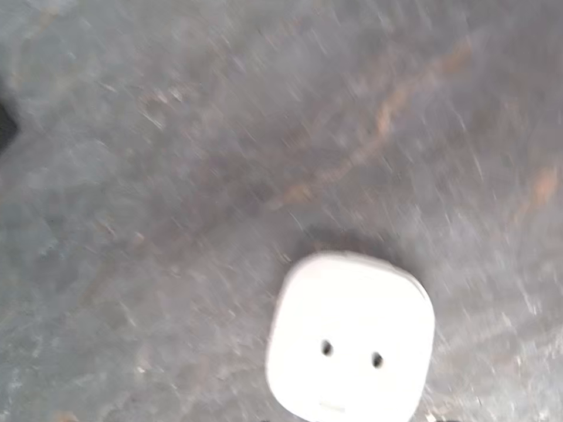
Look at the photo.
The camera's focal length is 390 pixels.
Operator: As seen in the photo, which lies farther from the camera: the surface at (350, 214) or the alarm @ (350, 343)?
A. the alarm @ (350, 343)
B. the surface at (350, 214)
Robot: B
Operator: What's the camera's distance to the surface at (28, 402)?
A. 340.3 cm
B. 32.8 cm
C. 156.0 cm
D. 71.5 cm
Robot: B
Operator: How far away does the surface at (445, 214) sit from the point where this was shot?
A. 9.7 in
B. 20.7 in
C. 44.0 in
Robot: A
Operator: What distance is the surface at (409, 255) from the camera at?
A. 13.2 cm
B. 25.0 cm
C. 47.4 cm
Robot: B
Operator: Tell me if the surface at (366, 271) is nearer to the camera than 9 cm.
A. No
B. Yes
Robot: A
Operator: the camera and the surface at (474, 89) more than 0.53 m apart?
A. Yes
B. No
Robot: B
